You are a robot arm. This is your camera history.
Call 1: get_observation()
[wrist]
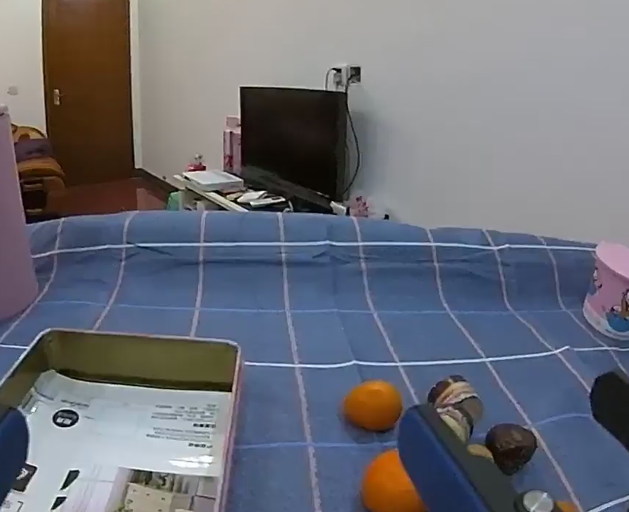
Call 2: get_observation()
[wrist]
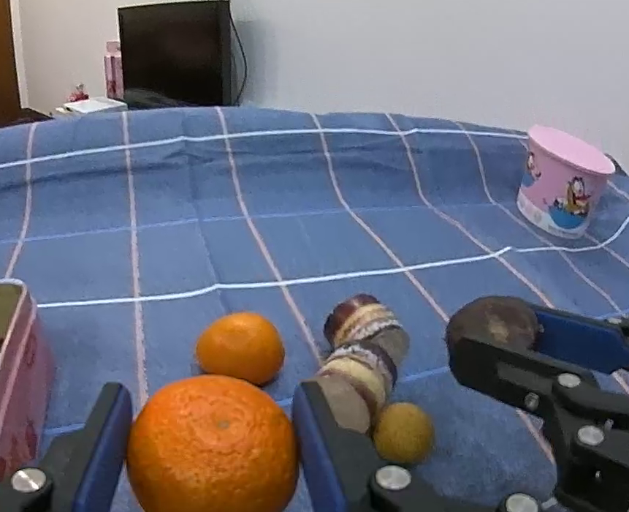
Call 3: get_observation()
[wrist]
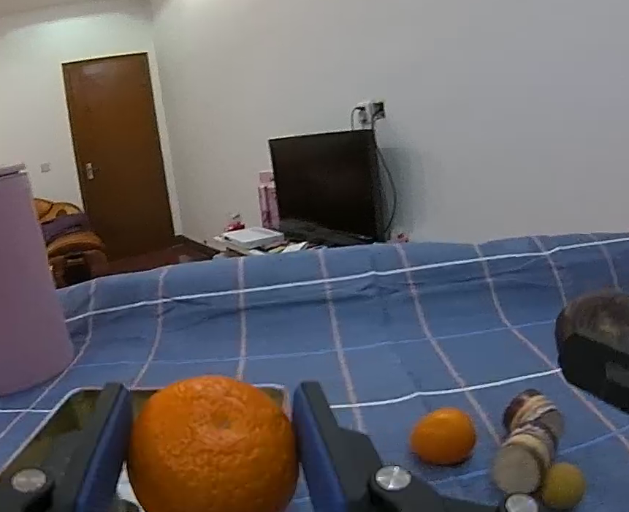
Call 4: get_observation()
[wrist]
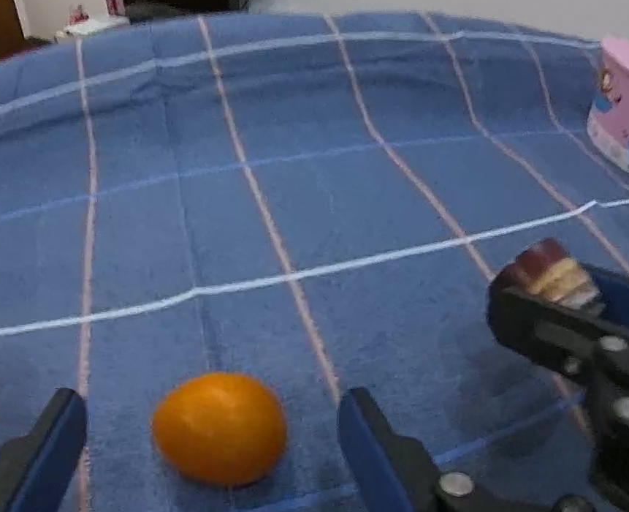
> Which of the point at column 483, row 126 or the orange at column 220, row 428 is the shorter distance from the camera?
The orange at column 220, row 428.
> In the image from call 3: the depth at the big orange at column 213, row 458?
9.2 cm.
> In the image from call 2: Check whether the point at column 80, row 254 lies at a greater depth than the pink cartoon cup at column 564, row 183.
No.
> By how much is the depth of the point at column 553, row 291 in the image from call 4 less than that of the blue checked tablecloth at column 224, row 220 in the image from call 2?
21.4 cm.
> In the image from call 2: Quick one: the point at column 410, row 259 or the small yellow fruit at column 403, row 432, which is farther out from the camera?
The point at column 410, row 259.
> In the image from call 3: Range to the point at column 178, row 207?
446.8 cm.
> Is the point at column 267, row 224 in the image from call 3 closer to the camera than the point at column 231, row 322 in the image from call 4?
No.
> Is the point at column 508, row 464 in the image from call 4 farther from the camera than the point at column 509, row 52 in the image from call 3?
No.
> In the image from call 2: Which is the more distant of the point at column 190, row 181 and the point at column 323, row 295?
The point at column 190, row 181.
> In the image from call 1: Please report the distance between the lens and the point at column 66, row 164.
383.2 cm.
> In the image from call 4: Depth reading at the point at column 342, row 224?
21.7 cm.
